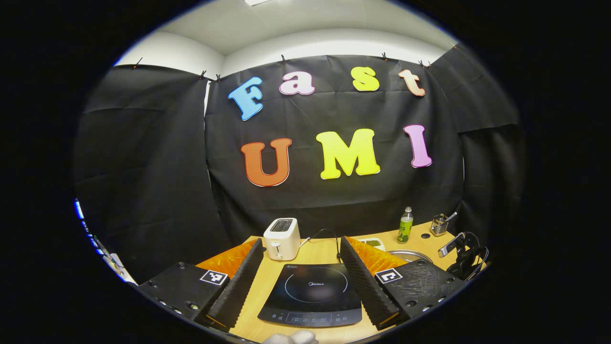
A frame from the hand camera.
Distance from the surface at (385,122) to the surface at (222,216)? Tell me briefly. Somewhere around 119 cm.
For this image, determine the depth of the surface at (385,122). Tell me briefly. 75 cm.
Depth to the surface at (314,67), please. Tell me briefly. It's 76 cm away.
